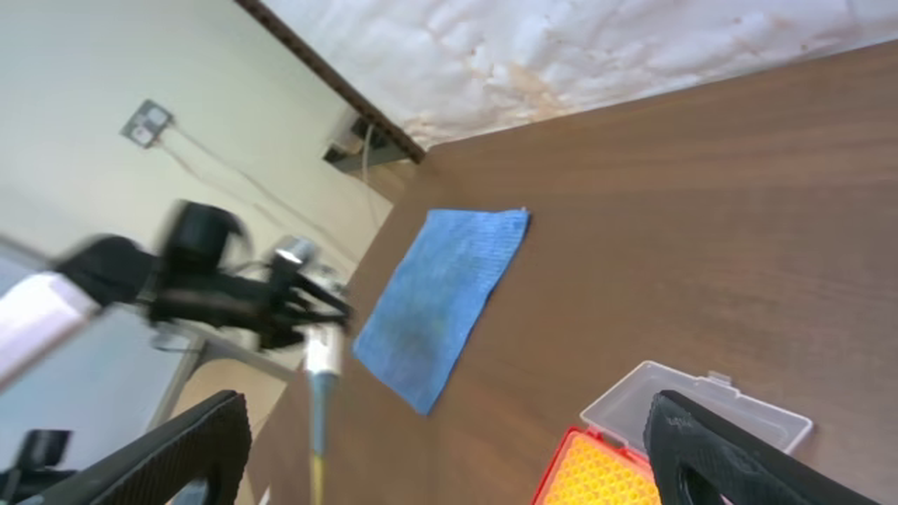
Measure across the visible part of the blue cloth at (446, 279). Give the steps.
True size: about 30.6 cm
Edges: (388, 384), (484, 212)
Size in pixels = sqrt((484 - 388)^2 + (384 - 212)^2) = 197 px
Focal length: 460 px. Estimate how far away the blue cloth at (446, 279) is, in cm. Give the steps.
Distance = focal length * true size / size in pixels = 460 * 30.6 / 197 = 71.5 cm
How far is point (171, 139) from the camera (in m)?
1.54
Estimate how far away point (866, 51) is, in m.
0.40
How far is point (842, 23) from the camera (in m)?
0.40
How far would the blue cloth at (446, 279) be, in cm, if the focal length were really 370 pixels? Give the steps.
Distance = focal length * true size / size in pixels = 370 * 30.6 / 197 = 57.5 cm
